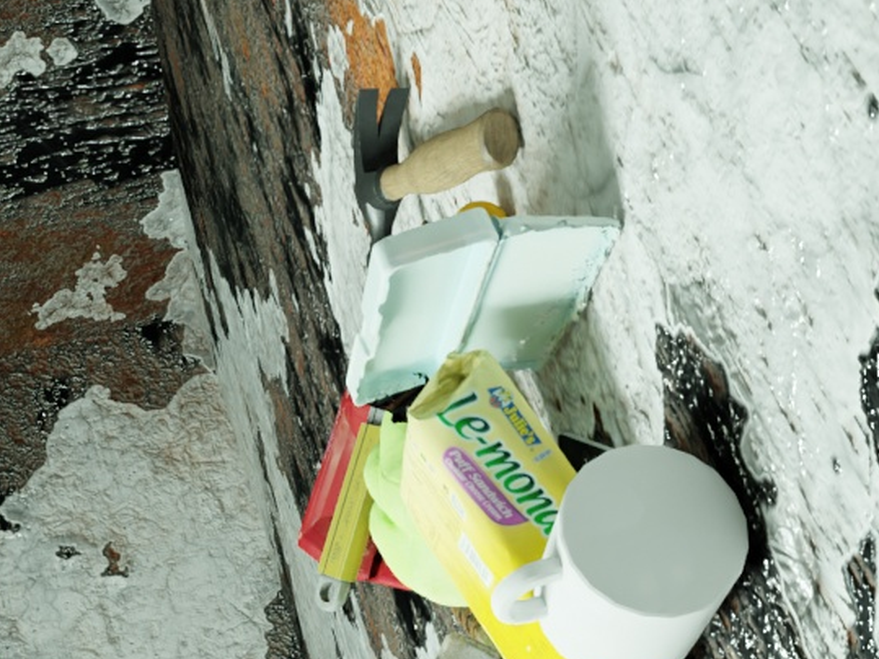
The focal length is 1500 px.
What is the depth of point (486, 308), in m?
0.838
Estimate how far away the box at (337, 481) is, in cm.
128.9
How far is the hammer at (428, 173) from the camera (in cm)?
104.8
